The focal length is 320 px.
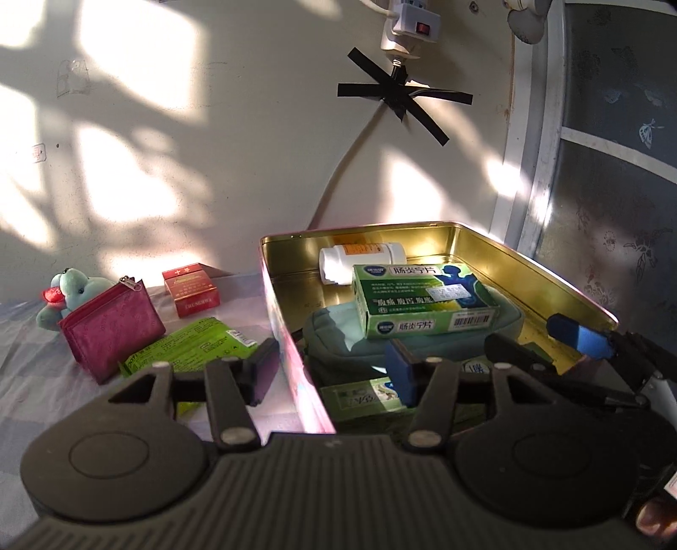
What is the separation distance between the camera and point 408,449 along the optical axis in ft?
0.19

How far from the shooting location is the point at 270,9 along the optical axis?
0.28 metres

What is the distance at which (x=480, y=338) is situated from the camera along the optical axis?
256 millimetres

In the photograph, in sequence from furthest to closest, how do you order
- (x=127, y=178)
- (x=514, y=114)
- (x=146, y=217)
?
(x=514, y=114) > (x=146, y=217) > (x=127, y=178)

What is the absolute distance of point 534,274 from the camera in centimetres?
33.5

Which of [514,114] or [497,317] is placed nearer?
[497,317]

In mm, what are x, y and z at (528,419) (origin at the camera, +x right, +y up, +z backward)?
(47, -35, -59)

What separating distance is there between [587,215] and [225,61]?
59.5 cm

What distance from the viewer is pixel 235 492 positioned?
44mm

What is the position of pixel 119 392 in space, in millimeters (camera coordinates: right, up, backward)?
(-61, -35, -71)

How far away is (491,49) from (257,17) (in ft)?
1.29

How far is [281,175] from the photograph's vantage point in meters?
0.40

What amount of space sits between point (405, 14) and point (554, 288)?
1.219 ft

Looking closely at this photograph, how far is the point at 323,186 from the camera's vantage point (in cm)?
42.6

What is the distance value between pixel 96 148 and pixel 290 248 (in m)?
0.29

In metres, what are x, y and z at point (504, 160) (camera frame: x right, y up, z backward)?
(0.328, 0.210, -0.506)

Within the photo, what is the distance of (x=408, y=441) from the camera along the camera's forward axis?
60 mm

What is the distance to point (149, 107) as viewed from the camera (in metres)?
0.30

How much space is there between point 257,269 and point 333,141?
0.690 feet

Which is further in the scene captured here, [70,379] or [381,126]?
[381,126]

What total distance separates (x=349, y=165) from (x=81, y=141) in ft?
1.22

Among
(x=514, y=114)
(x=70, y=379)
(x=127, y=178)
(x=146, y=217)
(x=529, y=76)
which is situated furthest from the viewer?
(x=514, y=114)

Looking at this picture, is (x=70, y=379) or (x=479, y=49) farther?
(x=479, y=49)
